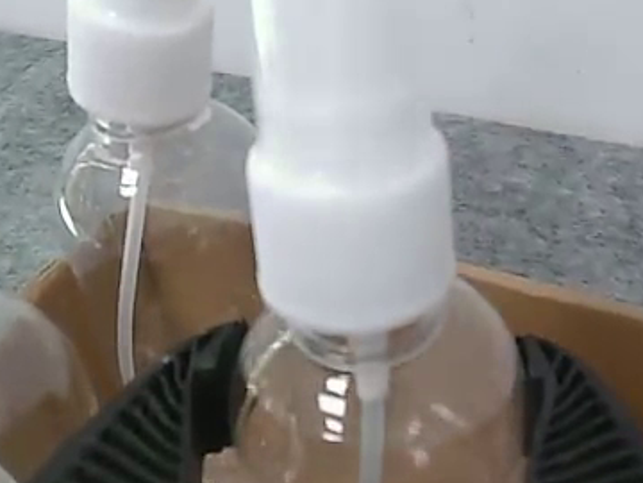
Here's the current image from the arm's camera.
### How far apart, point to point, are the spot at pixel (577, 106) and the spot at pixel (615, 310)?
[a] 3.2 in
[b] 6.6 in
b

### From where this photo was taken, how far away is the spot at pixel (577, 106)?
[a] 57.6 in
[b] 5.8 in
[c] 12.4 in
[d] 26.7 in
c

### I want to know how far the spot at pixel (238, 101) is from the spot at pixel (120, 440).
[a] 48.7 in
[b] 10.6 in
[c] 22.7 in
b

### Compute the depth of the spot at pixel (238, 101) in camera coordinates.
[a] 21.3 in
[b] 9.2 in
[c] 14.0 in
c

